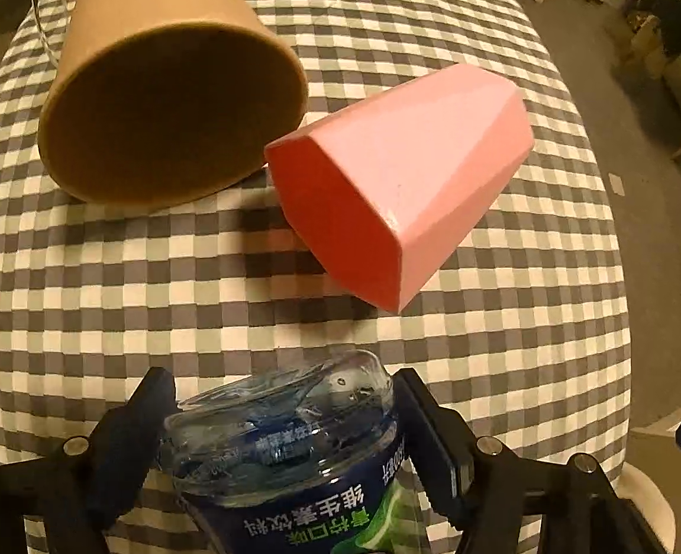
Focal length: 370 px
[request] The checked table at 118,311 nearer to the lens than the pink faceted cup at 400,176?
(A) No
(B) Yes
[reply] (A)
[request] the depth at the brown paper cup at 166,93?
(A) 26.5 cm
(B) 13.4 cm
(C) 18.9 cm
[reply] (B)
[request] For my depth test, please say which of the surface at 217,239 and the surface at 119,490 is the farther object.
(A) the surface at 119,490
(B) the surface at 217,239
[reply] (B)
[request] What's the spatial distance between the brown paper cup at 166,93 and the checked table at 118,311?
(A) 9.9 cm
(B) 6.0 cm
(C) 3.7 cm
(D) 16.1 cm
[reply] (A)
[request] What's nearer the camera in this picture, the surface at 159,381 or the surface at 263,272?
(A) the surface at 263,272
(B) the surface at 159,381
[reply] (B)
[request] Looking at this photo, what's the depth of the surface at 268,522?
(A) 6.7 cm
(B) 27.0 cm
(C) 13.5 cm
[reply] (A)
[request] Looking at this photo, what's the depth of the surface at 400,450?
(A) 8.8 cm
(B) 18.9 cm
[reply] (A)
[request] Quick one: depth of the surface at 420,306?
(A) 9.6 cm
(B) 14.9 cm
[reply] (B)
